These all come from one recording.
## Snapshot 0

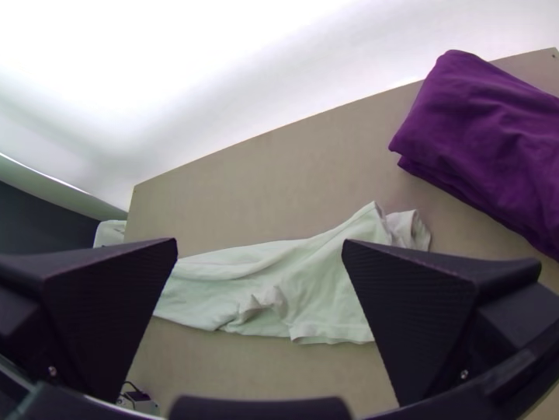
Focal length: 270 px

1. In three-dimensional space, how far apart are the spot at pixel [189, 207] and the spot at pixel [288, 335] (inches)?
Estimated: 14.9 in.
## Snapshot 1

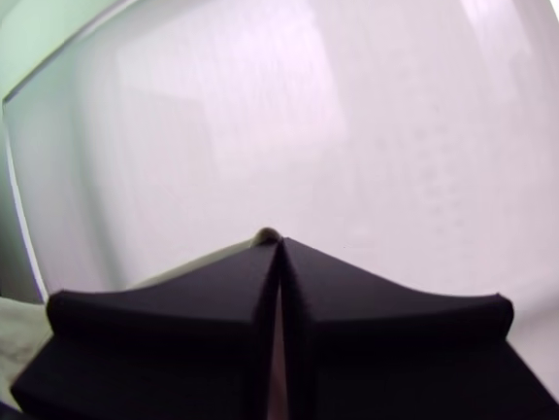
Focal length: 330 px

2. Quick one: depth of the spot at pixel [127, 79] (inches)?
Somewhere near 31.3 in.
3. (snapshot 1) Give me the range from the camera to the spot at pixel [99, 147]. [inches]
The spot at pixel [99, 147] sits about 34.3 in away.
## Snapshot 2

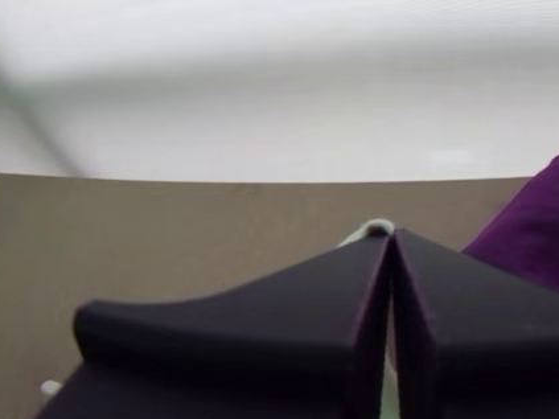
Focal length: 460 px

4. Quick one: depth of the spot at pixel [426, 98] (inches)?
19.4 in from the camera.
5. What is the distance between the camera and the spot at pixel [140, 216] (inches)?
Estimated at 23.8 in.
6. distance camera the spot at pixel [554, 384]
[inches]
Close to 1.4 in.
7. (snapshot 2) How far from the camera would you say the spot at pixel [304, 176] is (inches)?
Estimated at 25.9 in.
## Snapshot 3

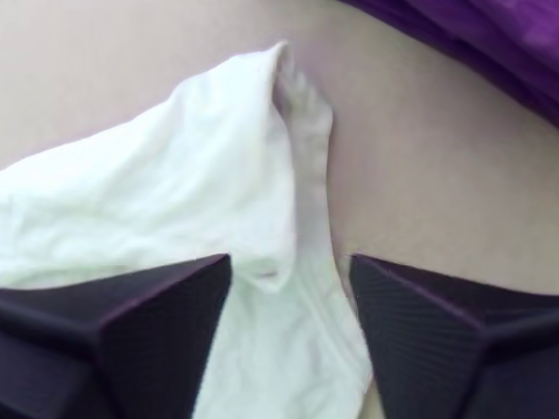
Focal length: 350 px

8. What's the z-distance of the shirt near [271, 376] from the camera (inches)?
That's 7.8 in.
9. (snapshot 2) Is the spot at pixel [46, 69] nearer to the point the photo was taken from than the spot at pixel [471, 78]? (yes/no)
no
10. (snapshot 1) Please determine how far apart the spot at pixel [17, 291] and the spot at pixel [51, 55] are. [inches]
Around 44.0 in, point to point.
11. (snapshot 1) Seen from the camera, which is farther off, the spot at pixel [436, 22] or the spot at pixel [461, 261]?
I think the spot at pixel [461, 261].
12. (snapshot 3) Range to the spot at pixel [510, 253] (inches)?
Depth: 6.4 in.
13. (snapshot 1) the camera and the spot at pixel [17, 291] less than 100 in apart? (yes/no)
yes
